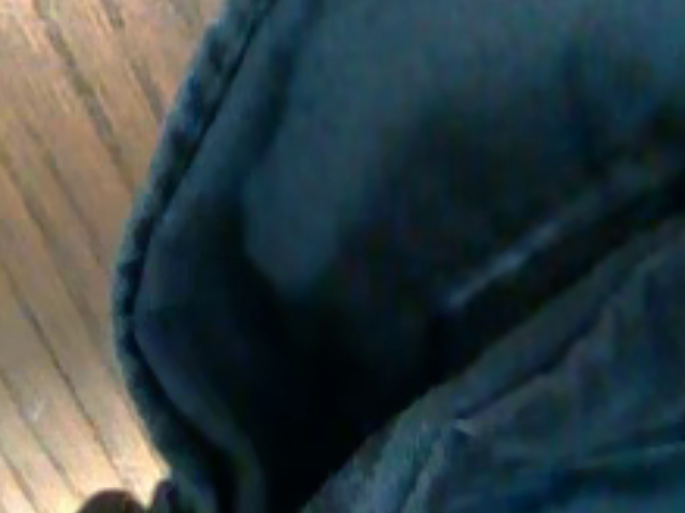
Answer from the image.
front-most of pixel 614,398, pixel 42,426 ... pixel 614,398
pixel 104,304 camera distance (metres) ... 0.096
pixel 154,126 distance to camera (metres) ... 0.082
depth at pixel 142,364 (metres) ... 0.091
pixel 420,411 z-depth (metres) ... 0.087
